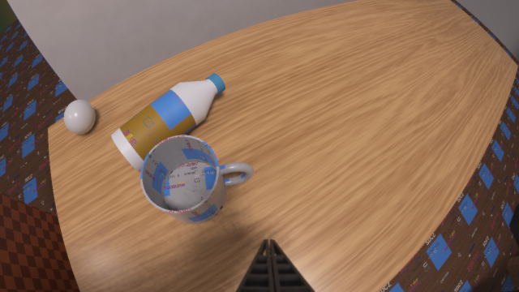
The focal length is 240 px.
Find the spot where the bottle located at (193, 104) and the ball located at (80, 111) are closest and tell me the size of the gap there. 7.5 centimeters
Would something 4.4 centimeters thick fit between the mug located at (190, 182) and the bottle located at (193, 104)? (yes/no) no
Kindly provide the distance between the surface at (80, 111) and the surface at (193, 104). 19.0 centimeters
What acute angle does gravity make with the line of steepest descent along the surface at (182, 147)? 0°
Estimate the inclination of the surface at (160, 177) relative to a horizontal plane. 90°
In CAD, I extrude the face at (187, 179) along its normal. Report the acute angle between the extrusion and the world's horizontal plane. 90°
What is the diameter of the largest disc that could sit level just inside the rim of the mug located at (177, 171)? 7.9 centimeters
